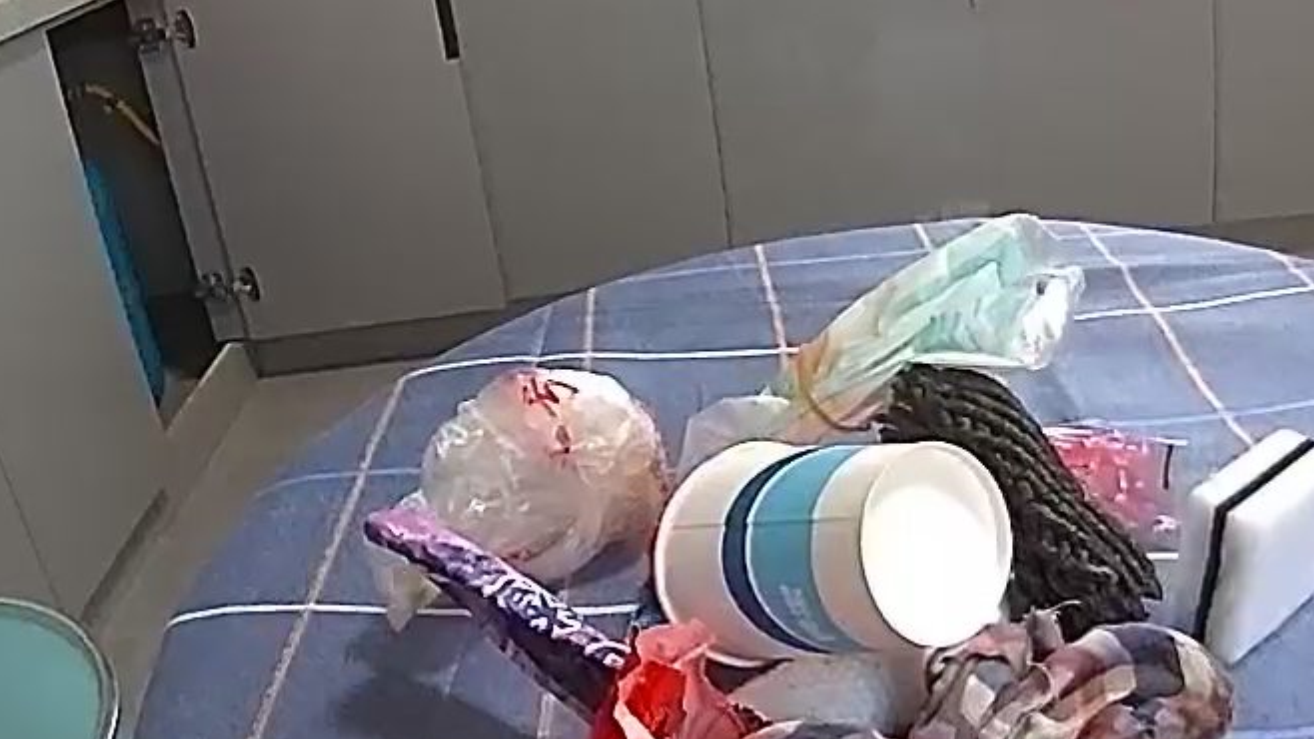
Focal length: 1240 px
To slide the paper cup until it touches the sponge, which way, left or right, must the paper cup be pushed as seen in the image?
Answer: Right
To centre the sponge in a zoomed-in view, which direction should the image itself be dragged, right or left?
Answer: Left
